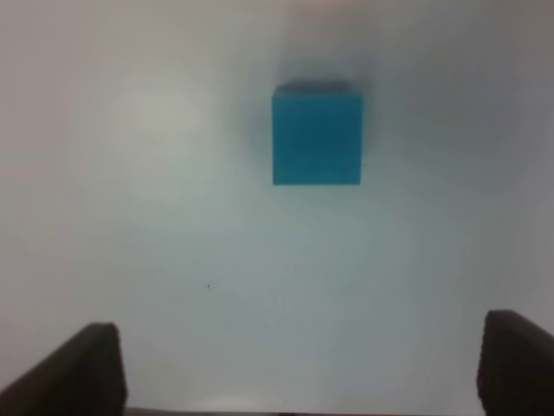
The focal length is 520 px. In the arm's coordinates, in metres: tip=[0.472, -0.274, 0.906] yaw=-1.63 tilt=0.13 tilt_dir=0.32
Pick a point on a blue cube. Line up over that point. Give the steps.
Blue cube: pixel (318, 135)
Where the gripper would land: (297, 185)
Error right in the image ≈ 0.009 m
Error up in the image ≈ 0.032 m
Image right, in the arm's axes = (cos(yaw), sin(yaw)) = (cos(-1.63), sin(-1.63)) = (-0.059, -0.998)
Image up, in the arm's axes = (-sin(yaw), cos(yaw)) = (0.998, -0.059)
Move = error right × image right + error up × image up = 0.009 × (-0.059, -0.998) + 0.032 × (0.998, -0.059) = (0.031, -0.011) m
Goal = tip + move = (0.472, -0.274) + (0.031, -0.011) = (0.503, -0.285) m
Length of the move = √(0.031² + (-0.011)²) = 0.033 m
Lined up before moving (within 0.02 m)? 0.033 ≥ 0.02, so no
